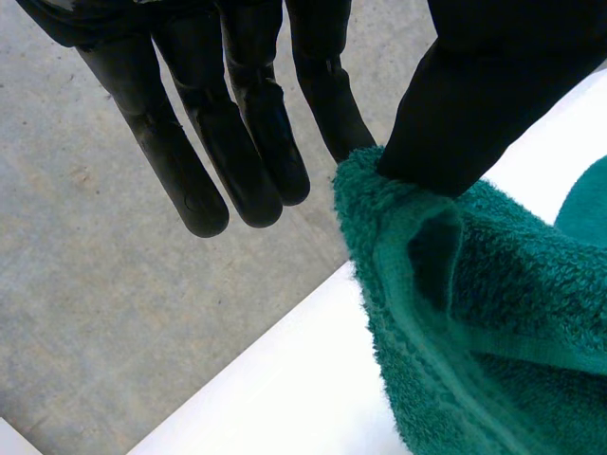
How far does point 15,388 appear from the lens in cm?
58.4

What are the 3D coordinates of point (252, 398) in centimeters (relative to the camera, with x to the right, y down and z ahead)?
(-7.0, 22.9, 50.5)

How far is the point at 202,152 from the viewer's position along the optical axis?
66.5cm

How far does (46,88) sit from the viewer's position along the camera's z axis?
1.926ft

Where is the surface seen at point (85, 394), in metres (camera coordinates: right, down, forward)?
(-0.363, 0.273, 0.612)

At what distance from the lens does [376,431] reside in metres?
0.318

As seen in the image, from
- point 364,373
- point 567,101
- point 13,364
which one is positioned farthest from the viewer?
point 567,101

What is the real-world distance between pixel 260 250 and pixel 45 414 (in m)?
0.437

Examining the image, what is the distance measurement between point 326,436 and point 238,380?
0.893 feet

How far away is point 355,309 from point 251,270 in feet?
0.765

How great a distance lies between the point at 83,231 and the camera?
607 millimetres

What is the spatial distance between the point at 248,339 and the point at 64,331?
303mm

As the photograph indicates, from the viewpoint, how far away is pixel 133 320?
63.2cm

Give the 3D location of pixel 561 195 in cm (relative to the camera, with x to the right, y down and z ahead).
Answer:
(30.8, -4.2, 44.1)

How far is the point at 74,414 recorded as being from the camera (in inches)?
23.94

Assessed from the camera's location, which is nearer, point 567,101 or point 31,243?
point 31,243

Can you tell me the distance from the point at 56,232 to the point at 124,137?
0.620ft

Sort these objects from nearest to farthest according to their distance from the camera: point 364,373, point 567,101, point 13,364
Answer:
1. point 364,373
2. point 13,364
3. point 567,101

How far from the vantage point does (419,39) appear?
78.3 centimetres

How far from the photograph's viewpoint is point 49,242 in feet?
1.946

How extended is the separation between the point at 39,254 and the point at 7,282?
6.2cm

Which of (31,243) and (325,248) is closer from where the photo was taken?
(31,243)
